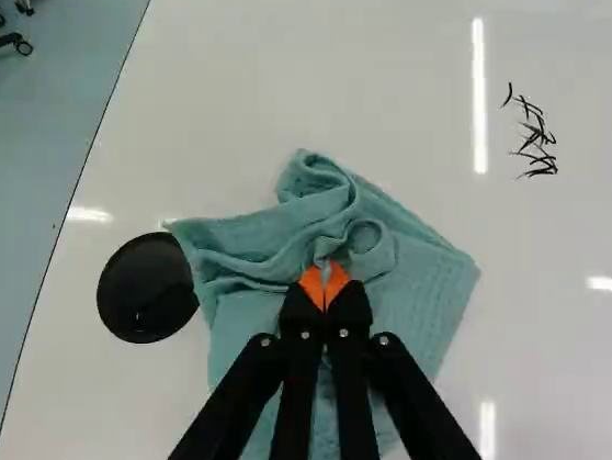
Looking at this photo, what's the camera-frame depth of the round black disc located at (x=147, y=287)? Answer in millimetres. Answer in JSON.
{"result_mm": 223}

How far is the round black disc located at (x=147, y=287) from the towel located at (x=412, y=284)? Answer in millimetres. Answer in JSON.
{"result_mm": 214}

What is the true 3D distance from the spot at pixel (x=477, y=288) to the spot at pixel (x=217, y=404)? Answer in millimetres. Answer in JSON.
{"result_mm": 202}

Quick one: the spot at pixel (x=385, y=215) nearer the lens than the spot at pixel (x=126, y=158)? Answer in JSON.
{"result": true}

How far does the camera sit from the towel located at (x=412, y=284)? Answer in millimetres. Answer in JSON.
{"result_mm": 196}

